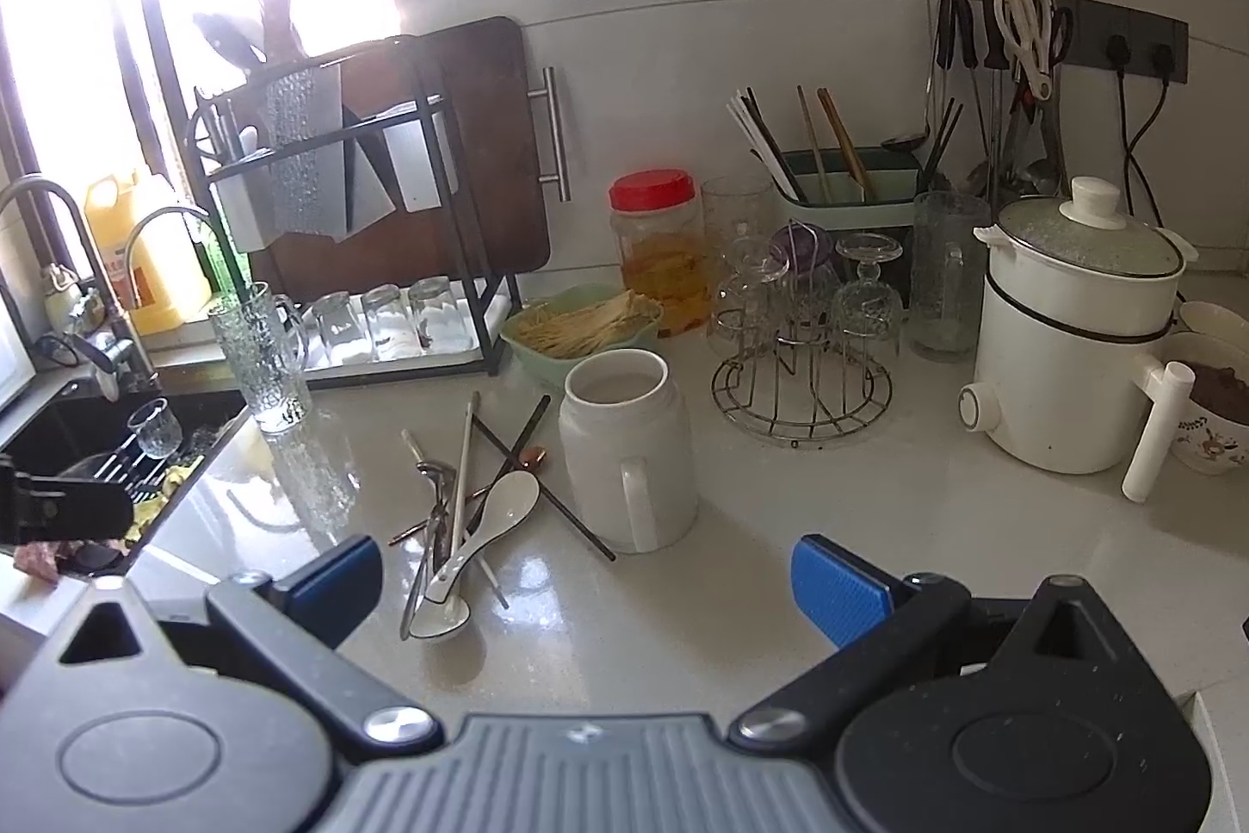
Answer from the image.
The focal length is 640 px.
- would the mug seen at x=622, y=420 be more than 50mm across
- Yep.
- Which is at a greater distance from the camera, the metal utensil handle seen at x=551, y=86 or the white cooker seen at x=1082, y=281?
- The metal utensil handle.
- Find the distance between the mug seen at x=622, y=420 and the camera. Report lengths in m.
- 0.396m.
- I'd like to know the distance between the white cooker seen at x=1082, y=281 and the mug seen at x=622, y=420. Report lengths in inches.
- 13.2in.
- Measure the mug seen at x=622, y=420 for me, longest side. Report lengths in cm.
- 14.2cm.
